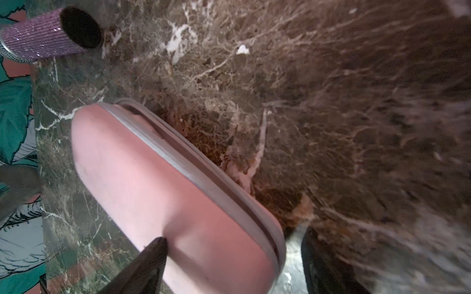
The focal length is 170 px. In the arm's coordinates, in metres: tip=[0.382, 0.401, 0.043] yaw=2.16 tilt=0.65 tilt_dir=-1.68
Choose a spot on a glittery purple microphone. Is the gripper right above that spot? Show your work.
Glittery purple microphone: at (64, 32)
Where the gripper would land: (234, 245)
Gap right in the picture ≈ -0.183 m
Gap up in the picture ≈ 0.155 m
Picture right, in the arm's axes = (cos(yaw), sin(yaw)) = (cos(2.16), sin(2.16)) = (-0.556, 0.831)
Picture up, in the arm's axes = (-sin(yaw), cos(yaw)) = (-0.831, -0.556)
Move = gap right × picture right + gap up × picture up = -0.183 × (-0.556, 0.831) + 0.155 × (-0.831, -0.556) = (-0.027, -0.238) m
Goal = tip + move = (0.382, 0.401) + (-0.027, -0.238) = (0.355, 0.163) m
Length of the move = √((-0.027)² + (-0.238)²) = 0.240 m
Lined up (within 0.02 m)? 0.240 ≥ 0.02, so no
